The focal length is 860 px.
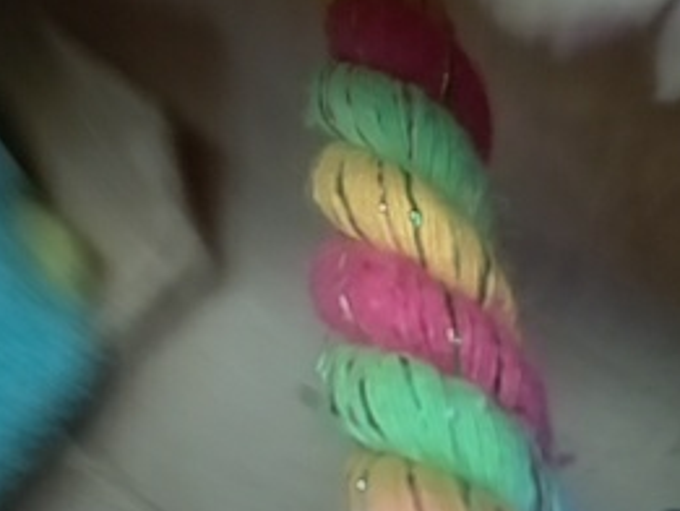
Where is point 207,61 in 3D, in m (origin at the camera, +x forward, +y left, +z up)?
(0.141, 0.021, 0.031)

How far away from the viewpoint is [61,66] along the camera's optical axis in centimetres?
14.6

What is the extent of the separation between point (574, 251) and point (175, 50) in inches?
2.79

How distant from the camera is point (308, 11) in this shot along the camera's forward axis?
135mm

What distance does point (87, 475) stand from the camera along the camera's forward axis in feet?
0.46

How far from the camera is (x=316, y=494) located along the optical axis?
13.3cm

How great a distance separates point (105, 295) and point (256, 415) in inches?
1.20

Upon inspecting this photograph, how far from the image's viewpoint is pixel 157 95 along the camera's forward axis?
0.14 m

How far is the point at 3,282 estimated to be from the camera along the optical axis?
0.13m

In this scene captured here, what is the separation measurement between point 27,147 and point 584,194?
0.292 feet

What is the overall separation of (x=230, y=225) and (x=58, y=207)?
0.03 metres

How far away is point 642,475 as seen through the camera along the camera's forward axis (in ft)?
0.39

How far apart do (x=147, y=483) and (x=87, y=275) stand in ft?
0.11

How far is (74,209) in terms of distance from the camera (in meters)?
0.14

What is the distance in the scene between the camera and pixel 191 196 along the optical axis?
14.3 cm

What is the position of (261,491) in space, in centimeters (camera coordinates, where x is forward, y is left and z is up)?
(13.5, 1.2, -3.7)

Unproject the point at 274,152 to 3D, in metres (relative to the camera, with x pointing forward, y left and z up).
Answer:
(0.139, 0.010, 0.016)

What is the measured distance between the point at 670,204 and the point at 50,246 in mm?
93
